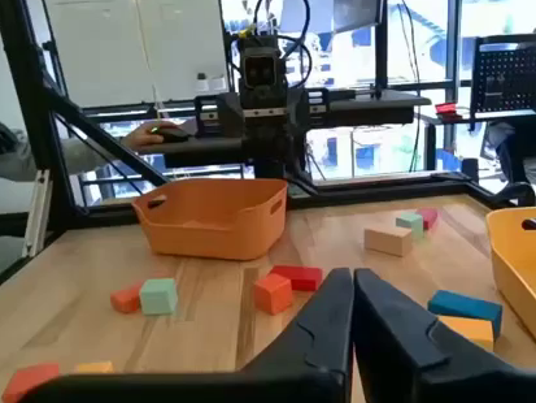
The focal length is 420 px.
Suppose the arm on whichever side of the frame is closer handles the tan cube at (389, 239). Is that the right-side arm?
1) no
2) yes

2) yes

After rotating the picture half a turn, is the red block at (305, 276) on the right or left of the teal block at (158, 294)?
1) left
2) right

1) left

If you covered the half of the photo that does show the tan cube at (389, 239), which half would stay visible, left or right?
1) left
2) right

1) left

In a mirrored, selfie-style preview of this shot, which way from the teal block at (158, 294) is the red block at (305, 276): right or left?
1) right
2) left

2) left

